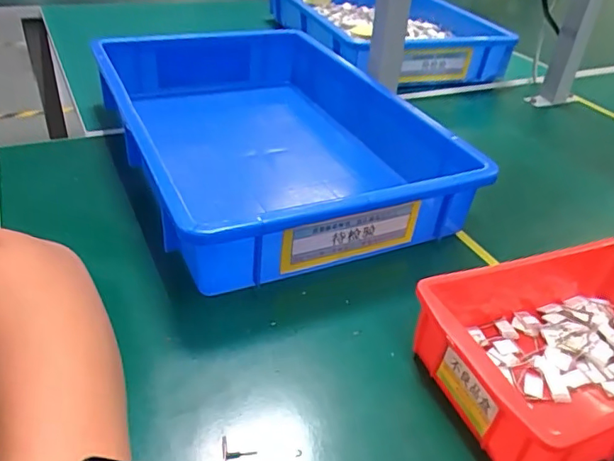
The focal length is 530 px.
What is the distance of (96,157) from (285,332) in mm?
286

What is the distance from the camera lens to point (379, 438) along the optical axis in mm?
332

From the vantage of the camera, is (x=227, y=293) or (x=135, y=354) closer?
(x=135, y=354)

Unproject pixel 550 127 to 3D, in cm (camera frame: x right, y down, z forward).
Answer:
(34.3, -14.5, 74.8)

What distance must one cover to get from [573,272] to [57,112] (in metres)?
1.17

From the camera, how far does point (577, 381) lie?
1.210 feet

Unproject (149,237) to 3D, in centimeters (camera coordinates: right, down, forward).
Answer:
(-13.5, 0.6, 45.7)

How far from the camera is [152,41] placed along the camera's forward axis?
617 mm

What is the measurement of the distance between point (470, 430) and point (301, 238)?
179 mm

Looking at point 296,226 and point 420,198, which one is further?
point 420,198

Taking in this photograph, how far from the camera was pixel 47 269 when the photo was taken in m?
0.31

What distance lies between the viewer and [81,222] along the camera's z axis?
0.49 meters

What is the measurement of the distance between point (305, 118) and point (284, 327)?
34.2cm

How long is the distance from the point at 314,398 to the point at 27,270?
0.19m

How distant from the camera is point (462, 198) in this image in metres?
0.47

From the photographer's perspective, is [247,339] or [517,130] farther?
[517,130]

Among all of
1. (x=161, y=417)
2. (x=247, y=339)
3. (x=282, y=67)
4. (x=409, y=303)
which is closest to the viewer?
(x=161, y=417)

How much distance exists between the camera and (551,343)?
1.285 feet

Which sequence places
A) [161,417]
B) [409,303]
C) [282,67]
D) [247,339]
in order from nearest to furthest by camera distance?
[161,417] < [247,339] < [409,303] < [282,67]

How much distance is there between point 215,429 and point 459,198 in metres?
0.28

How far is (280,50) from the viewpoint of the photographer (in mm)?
674

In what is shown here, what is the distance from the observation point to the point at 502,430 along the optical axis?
0.31 meters

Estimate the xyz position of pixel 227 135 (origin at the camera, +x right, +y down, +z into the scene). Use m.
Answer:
(-0.090, -0.106, 0.597)
